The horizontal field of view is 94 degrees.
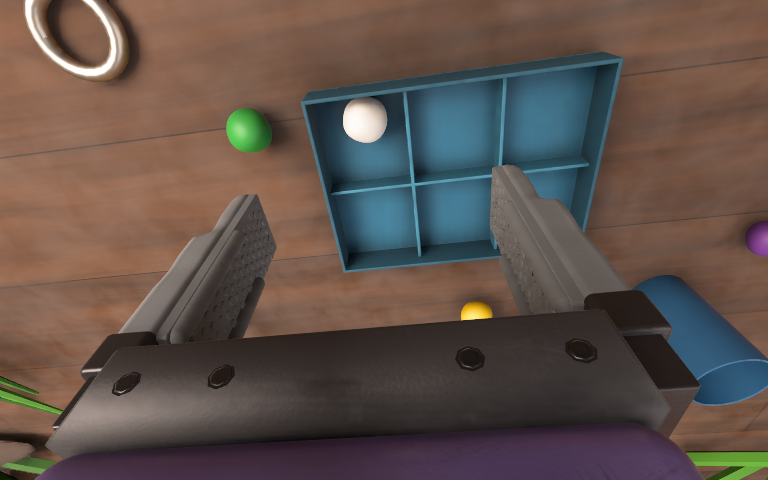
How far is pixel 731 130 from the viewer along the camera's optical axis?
0.298m

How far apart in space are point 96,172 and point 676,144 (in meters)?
0.504

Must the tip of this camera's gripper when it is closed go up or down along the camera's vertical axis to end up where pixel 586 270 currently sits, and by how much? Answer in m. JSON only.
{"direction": "down", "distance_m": 0.020}

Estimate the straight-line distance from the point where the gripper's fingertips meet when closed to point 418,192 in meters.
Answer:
0.181

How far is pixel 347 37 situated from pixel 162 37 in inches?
5.28

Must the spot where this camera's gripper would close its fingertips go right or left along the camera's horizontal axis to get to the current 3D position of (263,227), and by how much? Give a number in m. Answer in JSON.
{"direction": "left", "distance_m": 0.047}

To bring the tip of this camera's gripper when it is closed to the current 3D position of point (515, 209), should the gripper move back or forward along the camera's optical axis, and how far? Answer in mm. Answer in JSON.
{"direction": "back", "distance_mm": 39}

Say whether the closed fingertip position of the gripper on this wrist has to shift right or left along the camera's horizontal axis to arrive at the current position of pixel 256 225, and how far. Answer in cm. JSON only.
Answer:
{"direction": "left", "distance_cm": 4.8}

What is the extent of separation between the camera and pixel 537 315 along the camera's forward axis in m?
0.066

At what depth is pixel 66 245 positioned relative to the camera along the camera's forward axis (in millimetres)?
371

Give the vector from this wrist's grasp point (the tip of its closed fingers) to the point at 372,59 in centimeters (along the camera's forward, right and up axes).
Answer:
(11.7, -0.5, 12.2)

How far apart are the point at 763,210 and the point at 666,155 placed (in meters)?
0.127

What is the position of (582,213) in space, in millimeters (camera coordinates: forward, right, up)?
(313, 172, 23)

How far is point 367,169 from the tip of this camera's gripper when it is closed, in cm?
17.0

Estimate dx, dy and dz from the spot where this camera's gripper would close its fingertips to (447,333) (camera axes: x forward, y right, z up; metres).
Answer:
(-0.088, 0.015, -0.029)

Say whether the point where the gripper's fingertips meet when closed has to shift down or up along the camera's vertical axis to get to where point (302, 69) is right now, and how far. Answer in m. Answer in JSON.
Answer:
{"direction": "up", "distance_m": 0.116}

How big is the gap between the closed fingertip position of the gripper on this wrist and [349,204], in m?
0.186

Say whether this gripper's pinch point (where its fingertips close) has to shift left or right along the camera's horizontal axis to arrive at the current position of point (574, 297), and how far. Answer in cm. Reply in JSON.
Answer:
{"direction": "right", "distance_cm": 4.6}

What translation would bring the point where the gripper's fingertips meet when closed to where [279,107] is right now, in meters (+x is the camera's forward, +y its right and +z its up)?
(0.137, -0.081, 0.093)

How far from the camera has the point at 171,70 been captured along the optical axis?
0.903 ft
